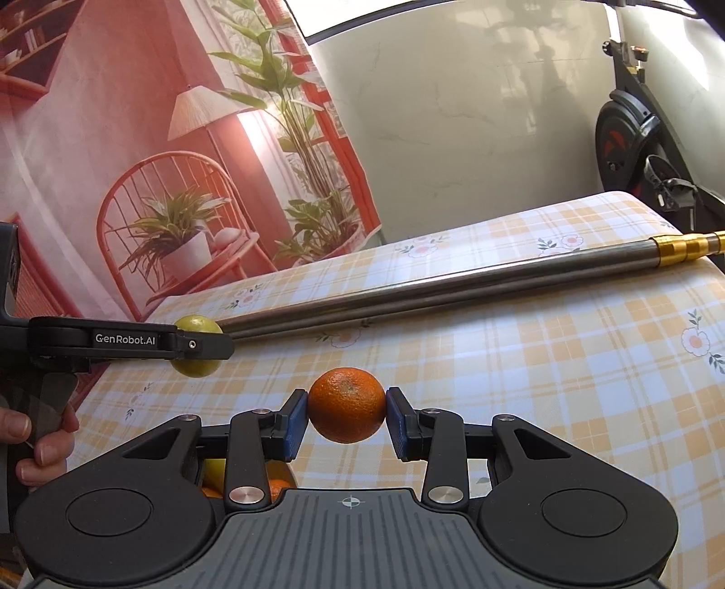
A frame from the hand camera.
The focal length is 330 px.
- Which is nearest the camera out of the point at column 245, row 208 and the point at column 227, row 415? Reply in plain English.
- The point at column 227, row 415, I think.
- what depth is the point at column 328, row 366 at
Measure in m. Reply in plain English.
- Somewhere near 0.31 m.
- In this picture, how far from the camera is the point at column 490, row 347, in m? Reply in plain English.
- Approximately 0.25 m.
- Could you estimate how far the point at column 97, row 128 is from the camera, in m? Reply in plain English.
- 0.55 m, roughly.
- Give me the range from the camera to the point at column 346, row 181. Measure in m. Reply in plain English.
- Approximately 1.13 m.
- Report the depth value at the point at column 405, row 31. Measure in m. Reply in plain English.
- I'd say 0.91 m.
